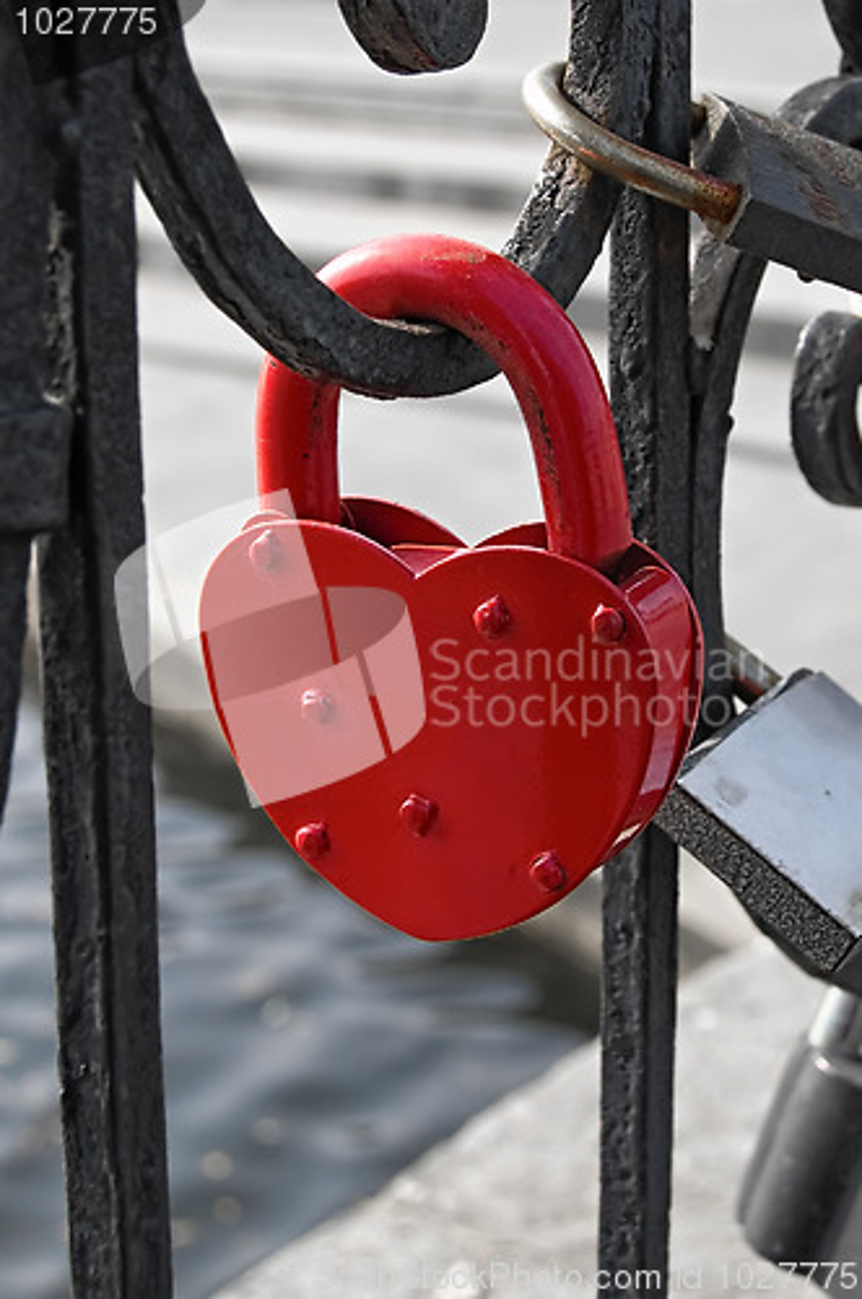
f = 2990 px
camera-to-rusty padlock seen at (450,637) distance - 44.8 centimeters
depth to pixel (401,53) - 43.1 centimeters
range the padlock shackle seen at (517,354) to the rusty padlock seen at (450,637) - 4.4 centimeters
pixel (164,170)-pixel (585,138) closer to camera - Pixel (164,170)
